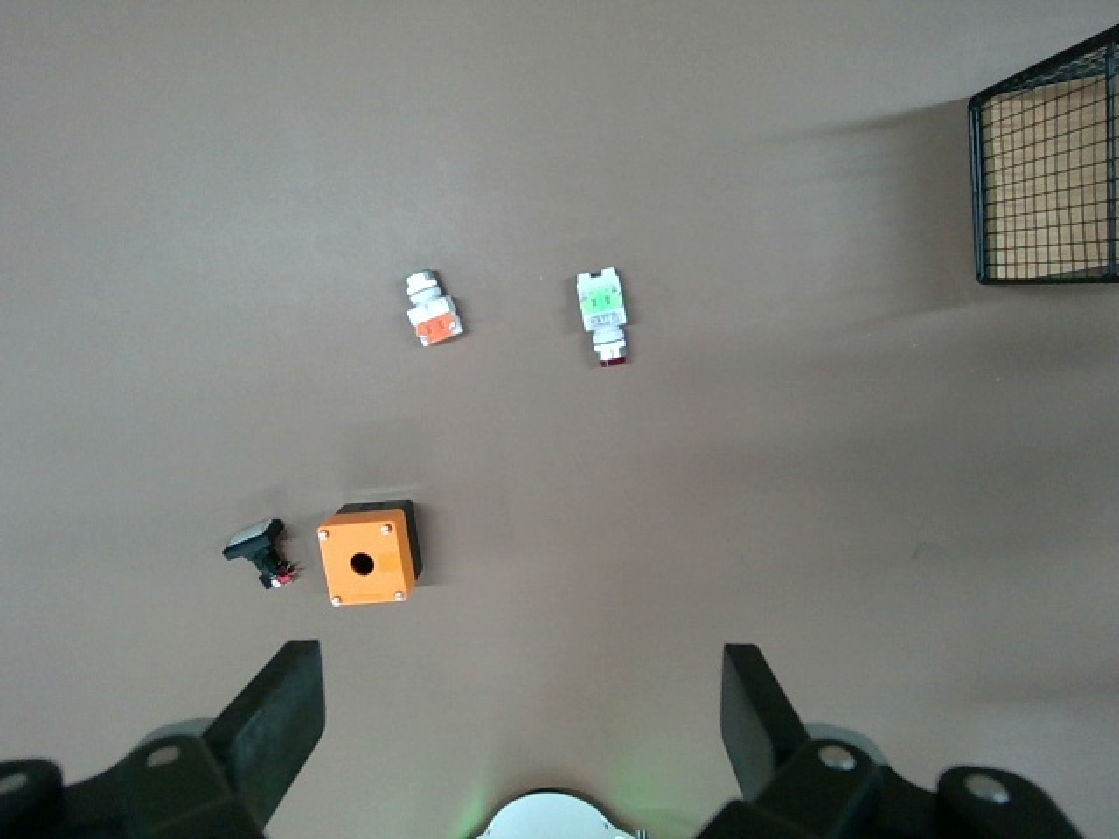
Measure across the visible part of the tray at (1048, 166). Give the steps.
Actual size ~ 17.3 cm
Edges: (1043, 62), (1043, 282)
Apparent size = 282 - 62 = 220 px
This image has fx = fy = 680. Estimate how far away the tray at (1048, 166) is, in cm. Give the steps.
Distance = focal length * actual size / apparent size = 680 * 17.3 / 220 = 53.5 cm
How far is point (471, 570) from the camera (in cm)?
67.6
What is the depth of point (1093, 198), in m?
0.53
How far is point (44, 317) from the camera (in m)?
0.64
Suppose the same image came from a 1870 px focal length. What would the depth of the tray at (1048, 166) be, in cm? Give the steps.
Distance = focal length * actual size / apparent size = 1870 * 17.3 / 220 = 147.1 cm
